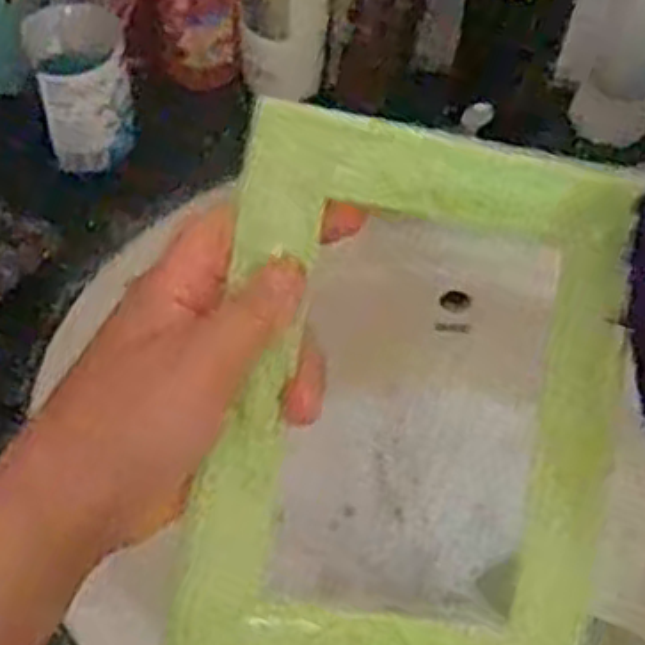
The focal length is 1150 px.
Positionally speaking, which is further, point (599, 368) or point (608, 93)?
point (608, 93)

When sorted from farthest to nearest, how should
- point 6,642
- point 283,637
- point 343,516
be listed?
point 343,516 → point 283,637 → point 6,642

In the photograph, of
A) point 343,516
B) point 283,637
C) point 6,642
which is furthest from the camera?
point 343,516

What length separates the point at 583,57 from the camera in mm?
811

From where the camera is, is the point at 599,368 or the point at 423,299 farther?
the point at 423,299

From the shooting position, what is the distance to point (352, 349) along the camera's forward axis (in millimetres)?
769

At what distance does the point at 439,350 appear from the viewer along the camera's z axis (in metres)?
0.79

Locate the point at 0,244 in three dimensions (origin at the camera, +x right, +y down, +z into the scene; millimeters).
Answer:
(-206, -50, 742)

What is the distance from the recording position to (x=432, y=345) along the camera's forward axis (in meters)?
0.79

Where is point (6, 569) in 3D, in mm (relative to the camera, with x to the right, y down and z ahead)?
(-99, 77, 369)

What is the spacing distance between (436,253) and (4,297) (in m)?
0.28

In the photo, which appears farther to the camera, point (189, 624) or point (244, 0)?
point (244, 0)

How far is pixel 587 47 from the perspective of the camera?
80.5cm

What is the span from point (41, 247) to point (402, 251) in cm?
23.9

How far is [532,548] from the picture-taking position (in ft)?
1.43

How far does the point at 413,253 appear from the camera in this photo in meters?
0.77

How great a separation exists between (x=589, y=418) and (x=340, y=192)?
0.421 feet

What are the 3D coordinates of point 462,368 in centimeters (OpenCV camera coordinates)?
(9.6, 3.2, 79.4)

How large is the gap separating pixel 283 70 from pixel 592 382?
1.463ft

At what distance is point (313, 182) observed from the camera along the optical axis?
410 mm

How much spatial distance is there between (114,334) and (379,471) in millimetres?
420

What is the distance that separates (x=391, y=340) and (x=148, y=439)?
411 mm

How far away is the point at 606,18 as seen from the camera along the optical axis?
78.6cm
